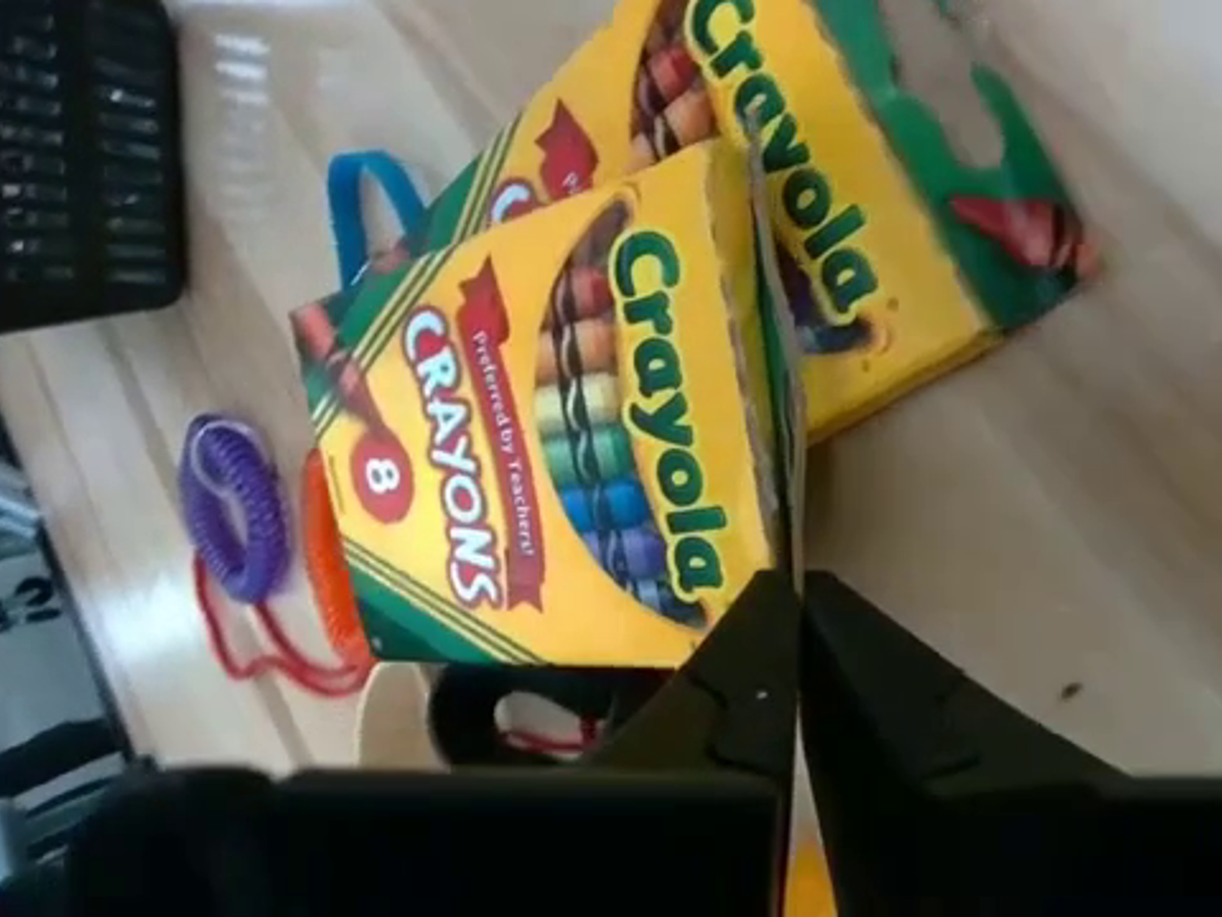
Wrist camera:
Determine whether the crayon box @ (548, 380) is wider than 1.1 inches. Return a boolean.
True
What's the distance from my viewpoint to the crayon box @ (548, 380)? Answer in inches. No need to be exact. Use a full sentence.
The crayon box @ (548, 380) is at a depth of 5 inches.
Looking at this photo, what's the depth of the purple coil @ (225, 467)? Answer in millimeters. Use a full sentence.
The depth of the purple coil @ (225, 467) is 233 millimeters.
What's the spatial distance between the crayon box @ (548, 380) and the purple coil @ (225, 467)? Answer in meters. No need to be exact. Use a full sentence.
The distance separating the crayon box @ (548, 380) and the purple coil @ (225, 467) is roughly 0.16 meters.
